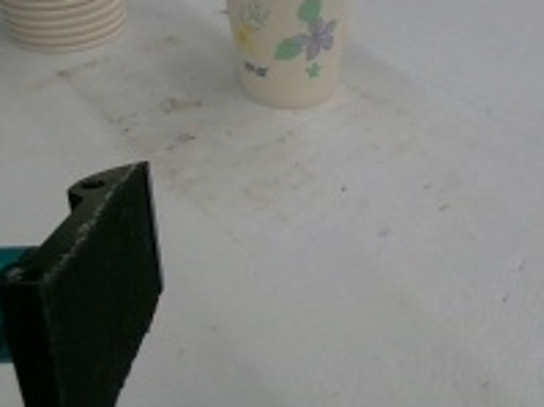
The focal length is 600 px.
Query: What's the distance from my viewpoint to the white sheet near [378, 285]? Measure in cm. Roughly is fine.
Result: roughly 22 centimeters
Query: What's the camera depth reading for the single upright cup near [288, 1]? Measure in cm. Roughly is fine.
Result: roughly 27 centimeters
Query: How far does the camera sit from point [463, 348]? Measure in cm. Roughly is fine.
Result: roughly 20 centimeters
Query: Let me know the depth of point [28, 211]. Measure in cm. Roughly is fine.
Result: roughly 26 centimeters
Query: Is point [425, 375] located more distant from the camera compared to point [411, 157]? Yes or no?
Result: no
Query: So how far away from us is point [332, 159] in this picture? Measure in cm. Roughly is fine.
Result: roughly 28 centimeters
